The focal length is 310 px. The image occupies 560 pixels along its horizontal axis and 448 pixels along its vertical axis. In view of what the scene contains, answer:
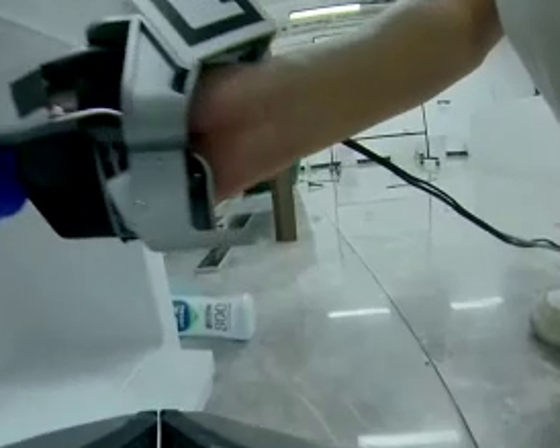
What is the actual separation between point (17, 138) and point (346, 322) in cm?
47.0

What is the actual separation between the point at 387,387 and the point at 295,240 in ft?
2.202

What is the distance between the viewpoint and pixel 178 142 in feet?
0.445

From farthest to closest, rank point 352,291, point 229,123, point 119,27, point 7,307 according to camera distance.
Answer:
1. point 352,291
2. point 7,307
3. point 229,123
4. point 119,27

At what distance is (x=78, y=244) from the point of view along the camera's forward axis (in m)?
0.271

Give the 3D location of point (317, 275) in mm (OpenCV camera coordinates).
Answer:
(82, 106, 682)

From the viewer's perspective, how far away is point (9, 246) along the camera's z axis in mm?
234

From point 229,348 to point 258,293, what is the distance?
0.651 ft

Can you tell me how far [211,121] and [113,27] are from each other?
6.5 cm

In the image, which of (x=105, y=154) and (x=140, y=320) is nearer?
(x=105, y=154)

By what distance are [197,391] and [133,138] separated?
24.0 cm

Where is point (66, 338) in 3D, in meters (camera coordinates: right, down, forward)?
(-0.222, 0.125, 0.261)

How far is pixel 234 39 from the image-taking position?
142mm

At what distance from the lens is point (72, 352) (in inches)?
10.10

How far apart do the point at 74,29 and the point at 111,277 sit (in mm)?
234

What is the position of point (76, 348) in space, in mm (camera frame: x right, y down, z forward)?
(-209, 136, 262)

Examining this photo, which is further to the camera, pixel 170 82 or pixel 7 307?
pixel 7 307

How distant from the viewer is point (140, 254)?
0.271m

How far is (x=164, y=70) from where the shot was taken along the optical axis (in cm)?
12.3

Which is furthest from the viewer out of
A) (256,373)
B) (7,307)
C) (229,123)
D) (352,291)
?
(352,291)

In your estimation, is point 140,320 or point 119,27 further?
point 140,320

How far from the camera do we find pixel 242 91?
0.499 feet

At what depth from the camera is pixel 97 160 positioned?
140 millimetres
